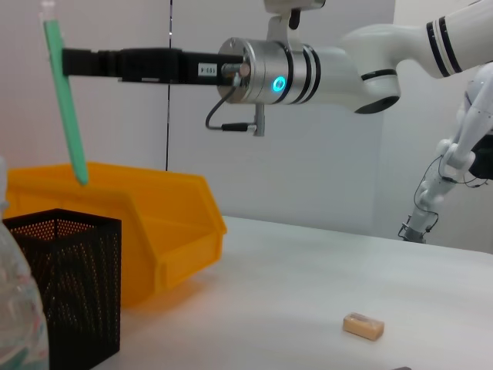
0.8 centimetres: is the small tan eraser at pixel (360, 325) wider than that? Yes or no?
Yes

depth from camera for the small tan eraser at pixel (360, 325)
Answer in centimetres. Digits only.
43.2

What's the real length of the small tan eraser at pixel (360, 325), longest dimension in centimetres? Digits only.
3.5

